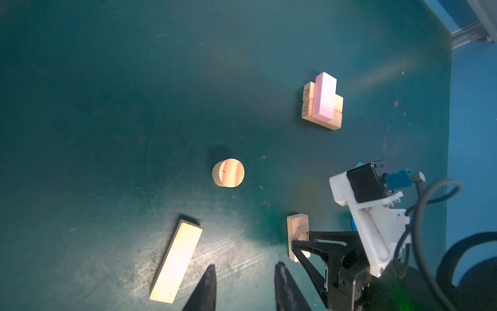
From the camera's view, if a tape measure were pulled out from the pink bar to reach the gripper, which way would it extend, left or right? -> left
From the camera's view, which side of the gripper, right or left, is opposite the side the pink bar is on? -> left
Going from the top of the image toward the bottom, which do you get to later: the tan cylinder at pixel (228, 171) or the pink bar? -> the tan cylinder
